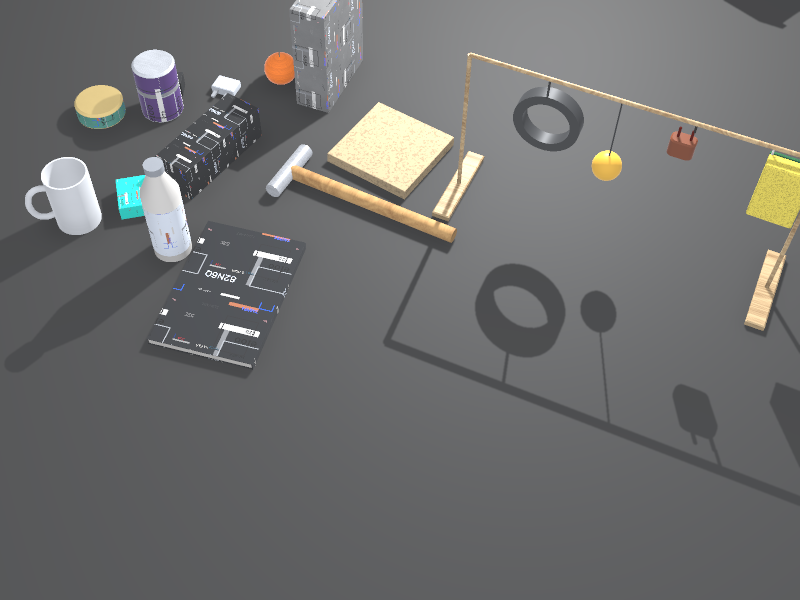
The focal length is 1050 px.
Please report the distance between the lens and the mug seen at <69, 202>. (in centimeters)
166
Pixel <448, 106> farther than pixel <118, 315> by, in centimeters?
30
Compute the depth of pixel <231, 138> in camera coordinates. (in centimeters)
178
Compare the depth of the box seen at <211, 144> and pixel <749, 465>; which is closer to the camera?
pixel <749, 465>
